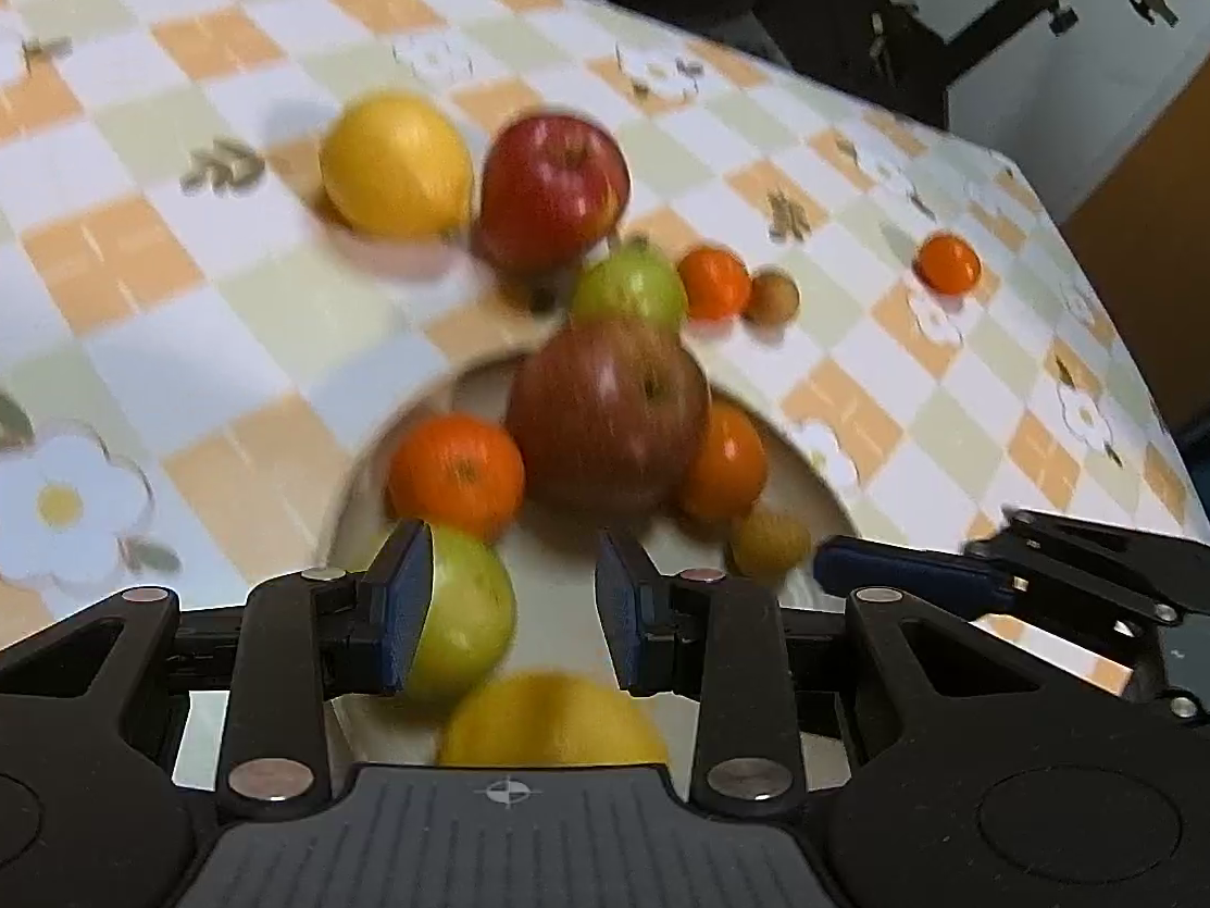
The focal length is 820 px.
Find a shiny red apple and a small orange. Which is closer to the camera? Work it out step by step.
Shiny red apple: at (552, 188), depth ≈ 30.0 cm
Small orange: at (456, 471), depth ≈ 22.8 cm
Depths: 22.8 < 30.0
Closer: small orange
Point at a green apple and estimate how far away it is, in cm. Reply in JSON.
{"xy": [466, 618], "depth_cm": 19.5}
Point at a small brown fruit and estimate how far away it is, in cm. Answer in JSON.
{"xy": [770, 542], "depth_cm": 26.8}
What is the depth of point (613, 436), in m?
0.233
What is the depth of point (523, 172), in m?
0.302
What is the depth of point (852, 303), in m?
0.411
